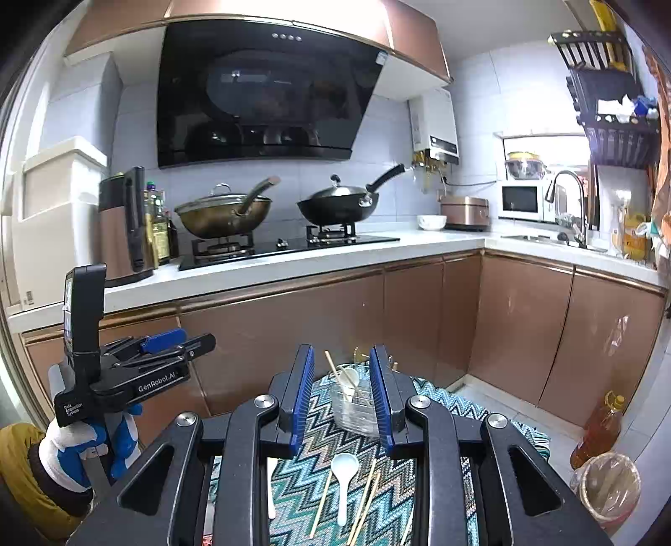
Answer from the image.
How far back from the spot at pixel (x=258, y=95) is the spot at pixel (x=360, y=84) along the optical axis (millimeters)? Tell me briefly. -> Close to 142 mm.
Give the depth of the spot at pixel (x=505, y=375) relative to the camera. Give it in millimeters. Tell me briefly. -> It's roughly 1020 mm from the lens.
Straight-line distance, the spot at pixel (x=134, y=332) to the spot at pixel (x=282, y=192) (millimeters)? Tell me briefly. -> Around 882 mm, point to point.
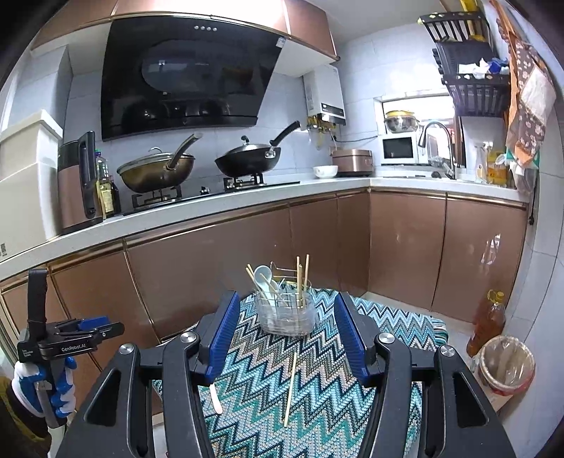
How far back from the spot at pixel (x=206, y=184) is the spot at pixel (x=341, y=131) along the optical axis (millimeters)? Tell me briefly. -> Close to 608 mm.
Give the depth of the spot at pixel (x=185, y=341) relative to the camera. Give it in millimeters. Tell me briefly. -> It's roughly 76 mm from the lens.
Straight-line distance, the spot at pixel (x=185, y=341) to the spot at pixel (x=122, y=331) (millimeters)? Tell me briefly. -> Around 244 mm, point to point.
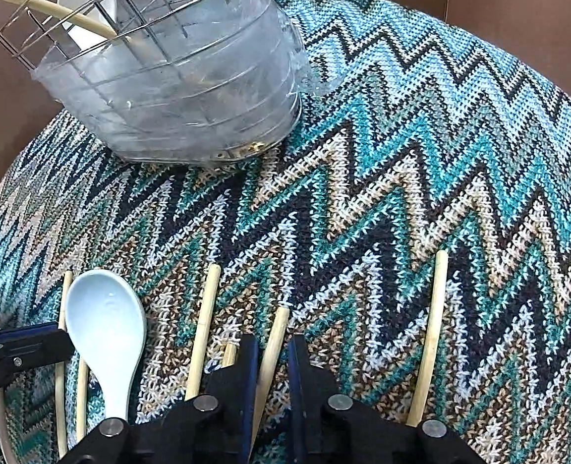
Give the depth of the spot at pixel (x=145, y=411) relative to the camera. Give it in millimeters. Tell me briefly. -> It's roughly 114 mm from the lens.
Straight-line distance, the spot at pixel (x=453, y=377) to the spot at pixel (x=145, y=411) (millimeters)? Tell me briefly. -> Around 138 mm, point to point.
